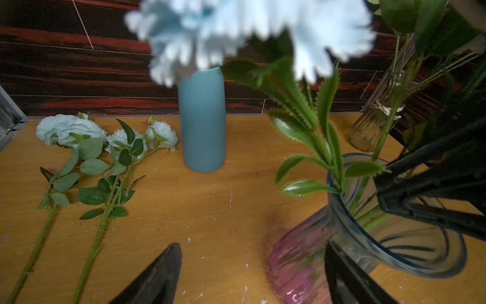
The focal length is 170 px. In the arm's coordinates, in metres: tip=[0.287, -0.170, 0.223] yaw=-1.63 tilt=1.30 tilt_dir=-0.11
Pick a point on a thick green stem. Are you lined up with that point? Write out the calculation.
Thick green stem: at (48, 224)
Where the gripper would land if it went straight down: below the image
Gap right in the image ≈ -0.286 m
Gap up in the image ≈ 0.093 m
Image right, in the arm's axes = (cos(yaw), sin(yaw)) = (cos(-1.63), sin(-1.63)) = (-0.059, -0.998)
Image up, in the arm's axes = (-sin(yaw), cos(yaw)) = (0.998, -0.059)
Move = gap right * image right + gap up * image up = -0.286 * (-0.059, -0.998) + 0.093 * (0.998, -0.059) = (0.110, 0.280) m
Target = tip + move = (0.287, -0.170) + (0.110, 0.280) = (0.397, 0.110) m
Distance to move = sqrt(0.110^2 + 0.280^2) = 0.301 m
Lined up (within 0.02 m)? 0.301 >= 0.02, so no
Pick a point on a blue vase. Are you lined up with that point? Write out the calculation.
Blue vase: at (201, 90)
Where the gripper would land if it went straight down: below the image
Gap right in the image ≈ -0.072 m
Gap up in the image ≈ 0.228 m
Image right, in the arm's axes = (cos(yaw), sin(yaw)) = (cos(-1.63), sin(-1.63)) = (-0.059, -0.998)
Image up, in the arm's axes = (-sin(yaw), cos(yaw)) = (0.998, -0.059)
Move = gap right * image right + gap up * image up = -0.072 * (-0.059, -0.998) + 0.228 * (0.998, -0.059) = (0.232, 0.058) m
Target = tip + move = (0.287, -0.170) + (0.232, 0.058) = (0.519, -0.112) m
Distance to move = sqrt(0.232^2 + 0.058^2) = 0.239 m
Lined up (within 0.02 m)? 0.239 >= 0.02, so no
